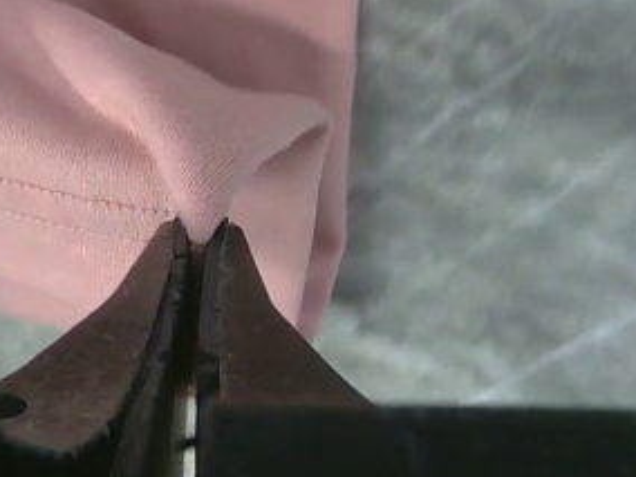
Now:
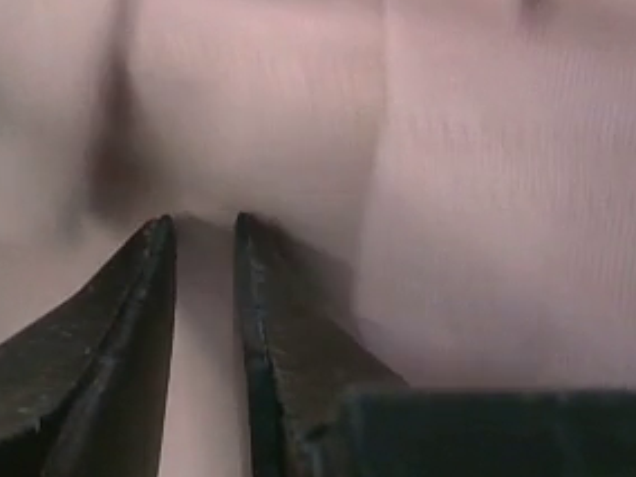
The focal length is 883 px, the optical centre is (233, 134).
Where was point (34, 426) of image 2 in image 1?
on the gripper
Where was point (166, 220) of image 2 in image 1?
moved
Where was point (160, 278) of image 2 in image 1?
on the gripper
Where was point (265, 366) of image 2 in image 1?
on the gripper
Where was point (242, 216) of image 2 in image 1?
moved
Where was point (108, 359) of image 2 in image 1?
on the gripper
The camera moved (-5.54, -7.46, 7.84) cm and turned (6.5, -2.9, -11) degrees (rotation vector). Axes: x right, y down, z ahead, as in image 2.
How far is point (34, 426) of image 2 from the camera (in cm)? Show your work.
In image 1: it moves with the camera, so can't triangulate
Depth ≈ 6.5 cm
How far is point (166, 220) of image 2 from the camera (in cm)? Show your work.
In image 1: it moved, so can't triangulate
Depth ≈ 14.7 cm
